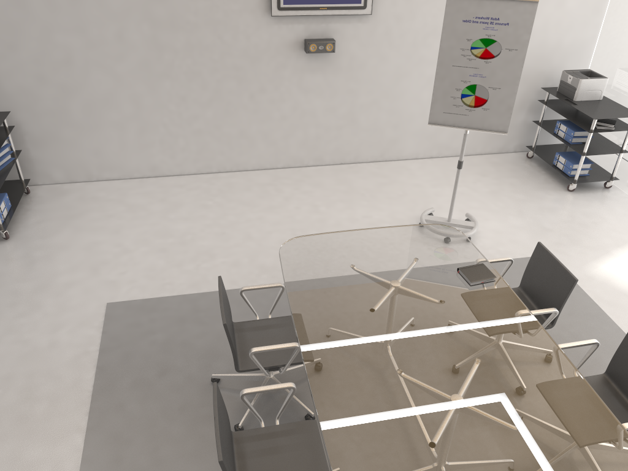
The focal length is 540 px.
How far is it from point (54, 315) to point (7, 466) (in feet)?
4.16

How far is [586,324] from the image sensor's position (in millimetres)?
4136

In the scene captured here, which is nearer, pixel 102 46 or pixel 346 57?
pixel 102 46

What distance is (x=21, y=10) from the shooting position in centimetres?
484

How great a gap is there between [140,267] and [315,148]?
8.23ft

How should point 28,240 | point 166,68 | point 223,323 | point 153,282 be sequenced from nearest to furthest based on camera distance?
point 223,323 → point 153,282 → point 28,240 → point 166,68

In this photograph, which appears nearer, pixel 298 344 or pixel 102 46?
pixel 298 344

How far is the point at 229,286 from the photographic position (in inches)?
174

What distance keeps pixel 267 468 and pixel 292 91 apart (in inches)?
162

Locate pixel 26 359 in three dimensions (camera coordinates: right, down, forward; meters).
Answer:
(-1.96, 0.84, 3.70)

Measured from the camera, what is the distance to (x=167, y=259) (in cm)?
469

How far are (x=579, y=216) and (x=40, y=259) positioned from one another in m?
5.11

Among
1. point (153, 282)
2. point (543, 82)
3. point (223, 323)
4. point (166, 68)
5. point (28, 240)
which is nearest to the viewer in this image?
point (223, 323)

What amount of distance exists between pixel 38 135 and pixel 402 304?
13.9 feet

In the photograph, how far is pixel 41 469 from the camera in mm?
3025

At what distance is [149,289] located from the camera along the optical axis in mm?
4350

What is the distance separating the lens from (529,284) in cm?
369

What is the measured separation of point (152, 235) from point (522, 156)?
14.7ft

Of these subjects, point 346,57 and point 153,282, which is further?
point 346,57

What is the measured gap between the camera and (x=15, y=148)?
5312mm

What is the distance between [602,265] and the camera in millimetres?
4791

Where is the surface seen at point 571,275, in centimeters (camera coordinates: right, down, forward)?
(157, 24, 332)

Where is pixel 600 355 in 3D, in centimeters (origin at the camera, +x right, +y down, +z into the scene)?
(204, 85, 387)
